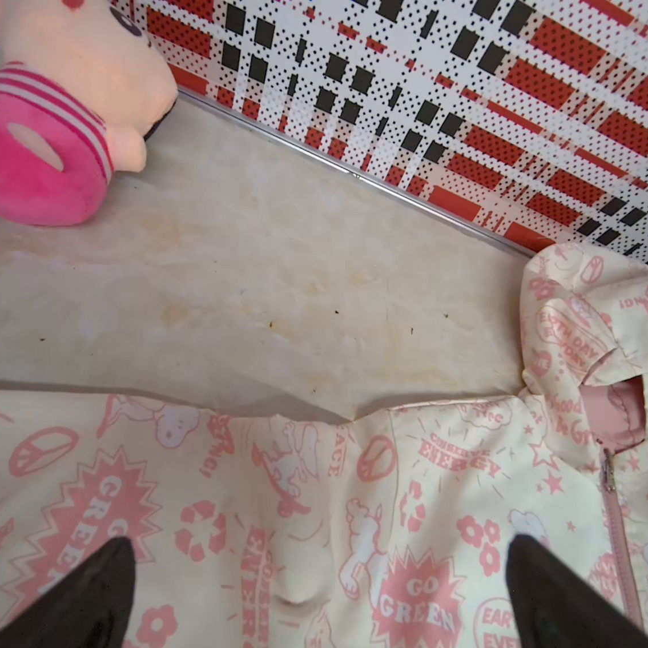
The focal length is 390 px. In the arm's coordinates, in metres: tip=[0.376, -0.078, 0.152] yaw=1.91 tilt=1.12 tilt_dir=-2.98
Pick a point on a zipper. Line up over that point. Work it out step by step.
Zipper: at (630, 598)
Spot straight below the gripper: (232, 595)
Error right in the picture ≈ 0.283 m
Error up in the picture ≈ 0.003 m
Picture right, in the arm's axes = (cos(yaw), sin(yaw)) = (cos(1.91), sin(1.91)) = (-0.333, 0.943)
Picture up, in the arm's axes = (-sin(yaw), cos(yaw)) = (-0.943, -0.333)
Move = error right * picture right + error up * picture up = 0.283 * (-0.333, 0.943) + 0.003 * (-0.943, -0.333) = (-0.097, 0.266) m
New position = tip + move = (0.376, -0.078) + (-0.097, 0.266) = (0.279, 0.188) m
Distance to move = sqrt((-0.097)^2 + 0.266^2) = 0.283 m
Lined up before the move (within 0.02 m)? 0.283 >= 0.02, so no
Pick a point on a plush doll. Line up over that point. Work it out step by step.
Plush doll: at (51, 122)
Spot straight below the gripper: (232, 595)
Error right in the picture ≈ -0.149 m
Error up in the picture ≈ 0.222 m
Picture right, in the arm's axes = (cos(yaw), sin(yaw)) = (cos(1.91), sin(1.91)) = (-0.333, 0.943)
Picture up, in the arm's axes = (-sin(yaw), cos(yaw)) = (-0.943, -0.333)
Move = error right * picture right + error up * picture up = -0.149 * (-0.333, 0.943) + 0.222 * (-0.943, -0.333) = (-0.160, -0.214) m
New position = tip + move = (0.376, -0.078) + (-0.160, -0.214) = (0.216, -0.292) m
Distance to move = sqrt((-0.160)^2 + (-0.214)^2) = 0.267 m
Lined up before the move (within 0.02 m)? 0.267 >= 0.02, so no
